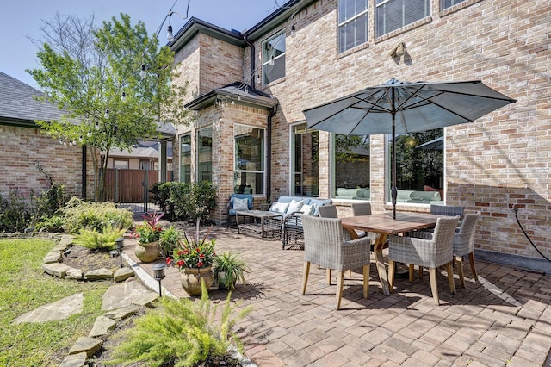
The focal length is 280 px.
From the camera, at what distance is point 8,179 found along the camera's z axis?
841 cm

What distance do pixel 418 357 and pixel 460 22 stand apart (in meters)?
5.81

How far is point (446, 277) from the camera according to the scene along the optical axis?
4.15 metres

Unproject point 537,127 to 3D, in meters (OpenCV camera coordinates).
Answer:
(4.13, -0.87, 4.48)

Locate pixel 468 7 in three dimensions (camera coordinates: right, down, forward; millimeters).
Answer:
(3543, -3228, 5215)

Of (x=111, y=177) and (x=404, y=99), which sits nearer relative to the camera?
(x=404, y=99)

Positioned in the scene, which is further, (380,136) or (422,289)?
(380,136)

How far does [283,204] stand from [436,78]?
4402mm

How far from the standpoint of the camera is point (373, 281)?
4.04 metres

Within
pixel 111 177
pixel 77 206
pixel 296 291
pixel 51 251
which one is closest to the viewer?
pixel 296 291

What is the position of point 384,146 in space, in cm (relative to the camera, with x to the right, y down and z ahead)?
(248, -85, 649)

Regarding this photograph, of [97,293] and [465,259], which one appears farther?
[465,259]

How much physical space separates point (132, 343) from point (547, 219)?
581cm

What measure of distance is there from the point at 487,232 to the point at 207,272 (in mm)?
4828

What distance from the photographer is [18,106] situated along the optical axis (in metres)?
8.90

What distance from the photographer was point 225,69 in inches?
409

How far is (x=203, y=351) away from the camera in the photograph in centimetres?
203

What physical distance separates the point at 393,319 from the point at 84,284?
4141 mm

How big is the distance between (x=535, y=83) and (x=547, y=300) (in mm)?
3283

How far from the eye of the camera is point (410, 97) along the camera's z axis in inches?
159

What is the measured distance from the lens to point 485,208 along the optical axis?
5027mm

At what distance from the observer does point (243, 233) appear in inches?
291

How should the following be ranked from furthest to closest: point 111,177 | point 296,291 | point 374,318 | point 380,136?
point 111,177 → point 380,136 → point 296,291 → point 374,318
